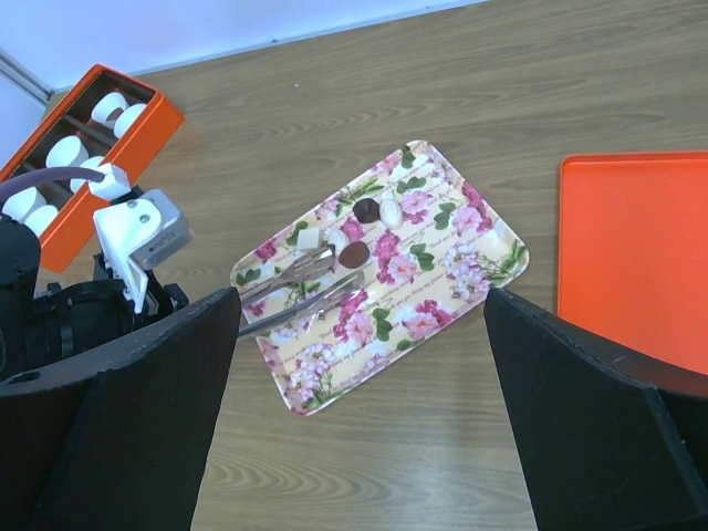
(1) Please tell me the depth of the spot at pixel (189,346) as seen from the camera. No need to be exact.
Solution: 11 cm.
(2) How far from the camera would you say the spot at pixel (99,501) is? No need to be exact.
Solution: 8 cm.
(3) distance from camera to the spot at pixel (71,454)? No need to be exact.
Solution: 7 cm.
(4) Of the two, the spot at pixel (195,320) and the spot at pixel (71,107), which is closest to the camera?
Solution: The spot at pixel (195,320).
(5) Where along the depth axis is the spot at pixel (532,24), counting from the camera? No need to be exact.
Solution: 56 cm.
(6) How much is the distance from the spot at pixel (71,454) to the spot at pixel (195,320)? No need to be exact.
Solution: 5 cm.
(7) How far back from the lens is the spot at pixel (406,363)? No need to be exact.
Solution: 44 cm.
